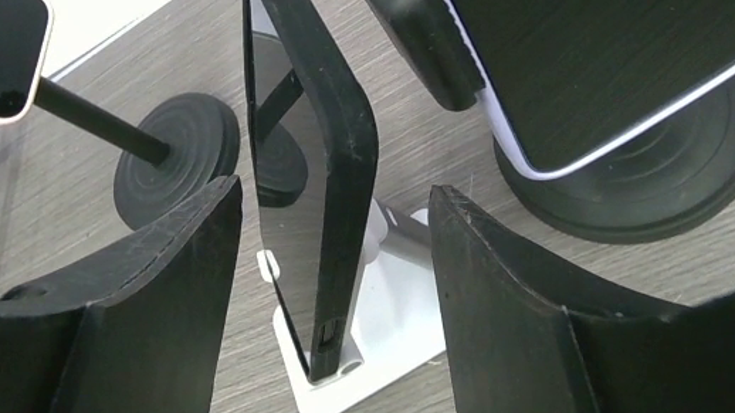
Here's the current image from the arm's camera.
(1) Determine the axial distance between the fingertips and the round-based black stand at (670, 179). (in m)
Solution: 0.047
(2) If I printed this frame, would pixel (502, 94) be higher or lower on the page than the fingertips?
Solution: higher
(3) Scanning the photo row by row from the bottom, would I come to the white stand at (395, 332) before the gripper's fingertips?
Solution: yes
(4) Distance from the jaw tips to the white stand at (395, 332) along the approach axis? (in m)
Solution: 0.015
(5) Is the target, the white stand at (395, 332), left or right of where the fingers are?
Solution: right
